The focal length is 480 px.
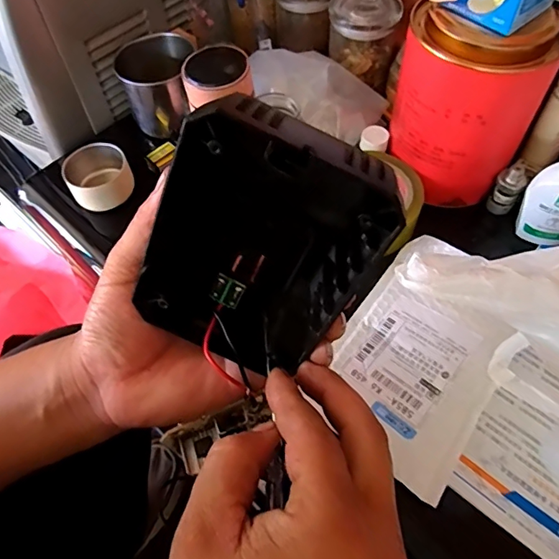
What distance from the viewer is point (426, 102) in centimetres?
40.5

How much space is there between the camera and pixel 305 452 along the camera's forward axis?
0.604 feet

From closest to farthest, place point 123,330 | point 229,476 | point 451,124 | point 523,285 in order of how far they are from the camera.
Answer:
point 229,476 < point 123,330 < point 523,285 < point 451,124

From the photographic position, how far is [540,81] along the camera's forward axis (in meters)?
0.377

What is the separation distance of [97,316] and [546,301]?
10.33 inches

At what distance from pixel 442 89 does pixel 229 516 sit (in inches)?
14.10

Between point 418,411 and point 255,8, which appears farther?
point 255,8

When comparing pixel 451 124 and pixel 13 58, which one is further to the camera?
pixel 13 58

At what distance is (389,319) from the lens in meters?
0.428

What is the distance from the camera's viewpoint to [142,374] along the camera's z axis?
26.1cm

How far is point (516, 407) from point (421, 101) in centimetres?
26.4

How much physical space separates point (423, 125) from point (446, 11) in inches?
3.69

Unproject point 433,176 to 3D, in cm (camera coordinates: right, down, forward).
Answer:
(15.2, -10.2, 46.5)

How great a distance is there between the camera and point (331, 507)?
0.545 ft

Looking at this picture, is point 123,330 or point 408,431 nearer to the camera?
point 123,330

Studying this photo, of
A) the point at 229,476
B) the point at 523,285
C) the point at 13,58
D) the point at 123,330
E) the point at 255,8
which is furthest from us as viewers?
the point at 255,8

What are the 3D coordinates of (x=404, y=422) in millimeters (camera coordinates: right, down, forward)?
(94, 106, 374)

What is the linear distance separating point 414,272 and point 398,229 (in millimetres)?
179

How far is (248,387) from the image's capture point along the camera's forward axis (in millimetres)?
258

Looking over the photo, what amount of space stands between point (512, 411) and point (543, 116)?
270 mm

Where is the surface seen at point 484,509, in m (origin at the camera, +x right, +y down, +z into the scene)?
(0.145, 0.161, 0.358)

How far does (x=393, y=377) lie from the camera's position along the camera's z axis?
39.6 centimetres

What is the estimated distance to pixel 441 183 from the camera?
46.9cm
